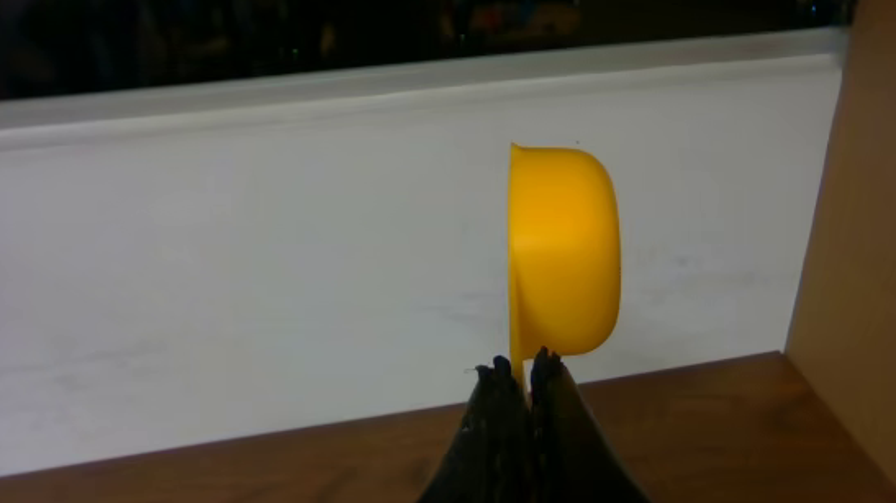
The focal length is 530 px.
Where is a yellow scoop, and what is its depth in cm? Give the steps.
Location: (564, 222)
Edge pixels: (510, 263), (619, 263)
Apparent span = 619 − 510 = 109 px
Real span ≈ 2.2 cm
Depth = focal length × real span / apparent span = 530 × 2.2 / 109 = 10.7 cm
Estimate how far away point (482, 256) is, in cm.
52.9
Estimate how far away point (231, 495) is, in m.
0.530
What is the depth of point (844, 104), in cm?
50.3
